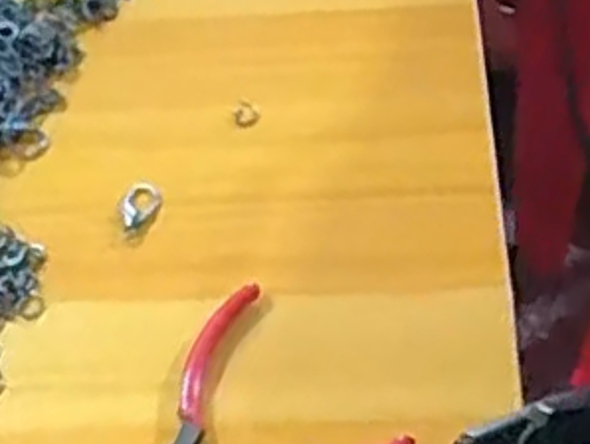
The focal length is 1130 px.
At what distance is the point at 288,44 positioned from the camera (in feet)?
1.70

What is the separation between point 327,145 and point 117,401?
141mm

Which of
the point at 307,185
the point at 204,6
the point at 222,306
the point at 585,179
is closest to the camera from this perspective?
the point at 222,306

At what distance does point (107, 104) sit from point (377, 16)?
0.430ft

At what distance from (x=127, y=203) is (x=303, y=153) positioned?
77 millimetres

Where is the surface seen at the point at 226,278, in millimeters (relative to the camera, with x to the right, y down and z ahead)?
(-27, 22, 447)

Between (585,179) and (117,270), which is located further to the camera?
(585,179)

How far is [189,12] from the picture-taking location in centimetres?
54.3

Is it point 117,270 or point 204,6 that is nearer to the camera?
point 117,270

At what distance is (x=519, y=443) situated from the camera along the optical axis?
348 mm

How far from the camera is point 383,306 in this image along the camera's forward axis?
436mm

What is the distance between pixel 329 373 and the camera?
42.3cm

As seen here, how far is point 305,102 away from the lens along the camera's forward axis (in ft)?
1.64

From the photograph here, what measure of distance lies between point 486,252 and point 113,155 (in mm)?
168

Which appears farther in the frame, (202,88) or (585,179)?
(585,179)

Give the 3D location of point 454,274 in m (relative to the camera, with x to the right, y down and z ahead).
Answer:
(0.062, 0.020, 0.442)

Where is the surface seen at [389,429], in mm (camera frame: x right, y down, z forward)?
(33, 73, 406)

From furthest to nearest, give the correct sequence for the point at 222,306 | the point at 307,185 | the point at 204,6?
1. the point at 204,6
2. the point at 307,185
3. the point at 222,306

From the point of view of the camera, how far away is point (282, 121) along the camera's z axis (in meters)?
0.50

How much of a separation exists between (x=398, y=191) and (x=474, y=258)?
0.152ft

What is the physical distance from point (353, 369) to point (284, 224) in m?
0.07

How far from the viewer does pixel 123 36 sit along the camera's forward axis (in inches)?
21.22

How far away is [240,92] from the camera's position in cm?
50.8
